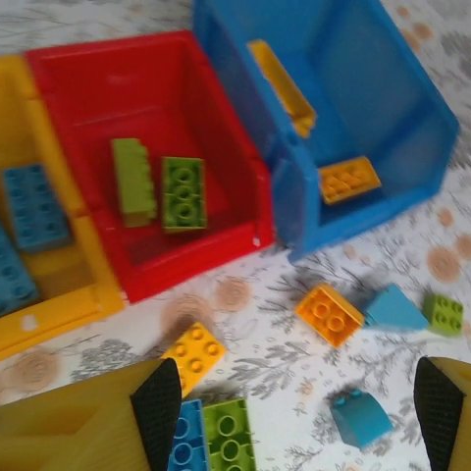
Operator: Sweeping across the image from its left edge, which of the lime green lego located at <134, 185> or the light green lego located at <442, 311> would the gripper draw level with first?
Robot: the lime green lego
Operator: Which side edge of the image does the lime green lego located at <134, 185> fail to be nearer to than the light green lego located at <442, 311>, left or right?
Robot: right
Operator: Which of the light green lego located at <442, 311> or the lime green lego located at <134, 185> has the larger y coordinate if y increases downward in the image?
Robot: the light green lego
